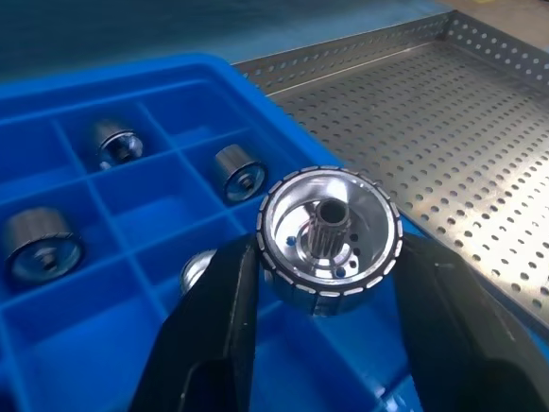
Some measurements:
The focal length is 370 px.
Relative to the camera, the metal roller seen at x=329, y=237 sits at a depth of 8.9 cm.
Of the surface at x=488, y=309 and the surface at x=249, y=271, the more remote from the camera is the surface at x=249, y=271.
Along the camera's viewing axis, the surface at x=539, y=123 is 39.7 cm out.
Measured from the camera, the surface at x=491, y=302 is 6.7 cm away.
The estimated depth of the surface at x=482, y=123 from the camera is 37.4 cm.
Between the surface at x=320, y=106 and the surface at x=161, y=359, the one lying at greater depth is the surface at x=320, y=106.
